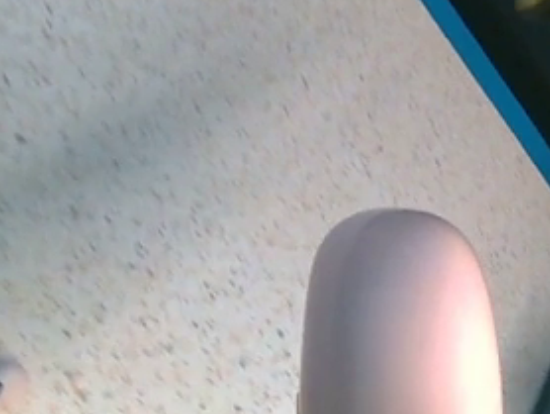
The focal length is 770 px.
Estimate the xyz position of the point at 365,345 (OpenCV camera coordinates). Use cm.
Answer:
(0.9, 1.3, 7.4)

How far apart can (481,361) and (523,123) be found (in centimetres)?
63.0

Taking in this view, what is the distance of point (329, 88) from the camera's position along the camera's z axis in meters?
0.48

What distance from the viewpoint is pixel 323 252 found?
0.08 metres

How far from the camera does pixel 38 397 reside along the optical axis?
0.29 meters

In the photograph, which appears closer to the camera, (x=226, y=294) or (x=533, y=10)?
(x=533, y=10)

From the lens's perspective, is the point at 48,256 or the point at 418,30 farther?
the point at 418,30

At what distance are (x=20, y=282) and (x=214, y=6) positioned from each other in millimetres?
211

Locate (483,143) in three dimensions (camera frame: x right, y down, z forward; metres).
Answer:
(0.162, -0.049, 0.581)

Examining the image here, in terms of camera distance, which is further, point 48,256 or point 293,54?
point 293,54

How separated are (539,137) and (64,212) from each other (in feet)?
1.56

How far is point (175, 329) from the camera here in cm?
33.7

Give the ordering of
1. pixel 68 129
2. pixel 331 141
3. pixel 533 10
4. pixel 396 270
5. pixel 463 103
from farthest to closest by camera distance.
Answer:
1. pixel 463 103
2. pixel 331 141
3. pixel 68 129
4. pixel 533 10
5. pixel 396 270

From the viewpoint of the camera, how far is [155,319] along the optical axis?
13.15 inches

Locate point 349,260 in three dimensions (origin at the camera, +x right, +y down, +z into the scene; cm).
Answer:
(0.8, 0.6, 8.0)

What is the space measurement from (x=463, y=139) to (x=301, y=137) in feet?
0.57

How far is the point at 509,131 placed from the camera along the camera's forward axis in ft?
2.04

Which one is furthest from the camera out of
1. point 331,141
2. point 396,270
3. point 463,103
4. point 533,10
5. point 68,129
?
point 463,103

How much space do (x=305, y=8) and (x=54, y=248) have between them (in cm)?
26.0

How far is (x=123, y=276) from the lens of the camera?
334 mm

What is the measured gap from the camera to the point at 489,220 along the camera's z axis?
21.17 inches

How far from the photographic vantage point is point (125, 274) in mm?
335
